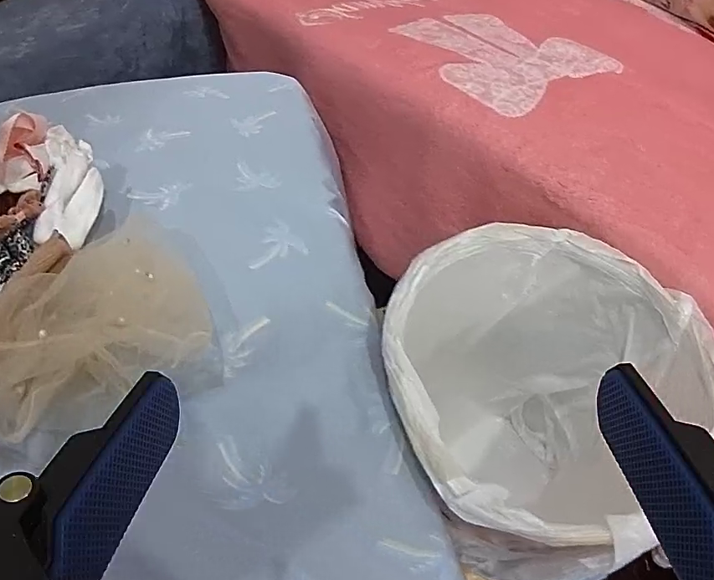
Taking 20 centimeters as the threshold, is pixel (96, 93) beyond it from the camera? Write 1 for yes and 0 for no. Answer: 1
Check whether pixel (435, 459) lies at a greater depth than pixel (583, 254). Write 1 for yes and 0 for no. Answer: 0
Do you see a pink blanket anywhere? Write 1 for yes and 0 for no. Answer: 1
Give a pixel on the white bag, and its distance along the optical axis in cm. Answer: (556, 385), 48 centimeters
